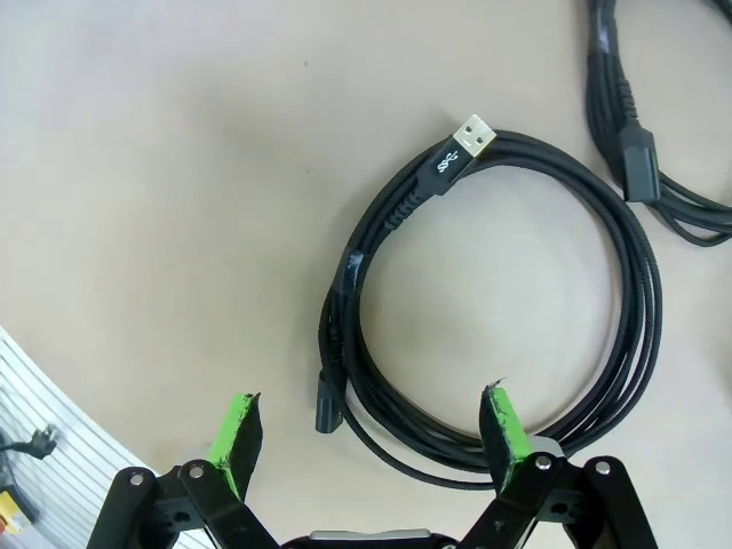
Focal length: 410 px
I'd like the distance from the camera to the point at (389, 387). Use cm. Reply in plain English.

Approximately 19.7 cm.

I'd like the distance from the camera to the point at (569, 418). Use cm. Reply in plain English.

Approximately 19.6 cm.

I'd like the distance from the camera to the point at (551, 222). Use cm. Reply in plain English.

Approximately 17.9 cm.

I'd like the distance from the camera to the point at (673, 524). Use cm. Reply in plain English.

Approximately 22.6 cm.

